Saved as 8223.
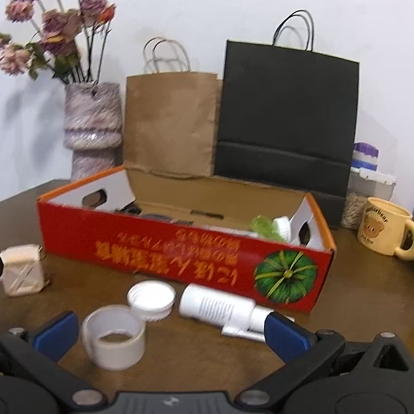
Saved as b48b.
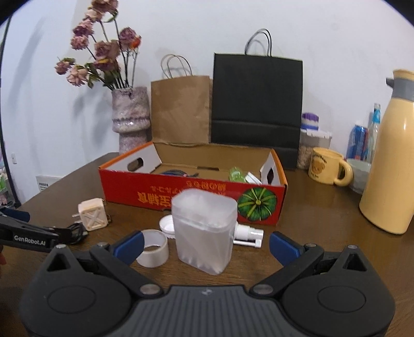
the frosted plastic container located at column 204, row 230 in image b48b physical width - 6.4 cm
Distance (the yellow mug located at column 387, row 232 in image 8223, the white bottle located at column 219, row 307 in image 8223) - 36.2 cm
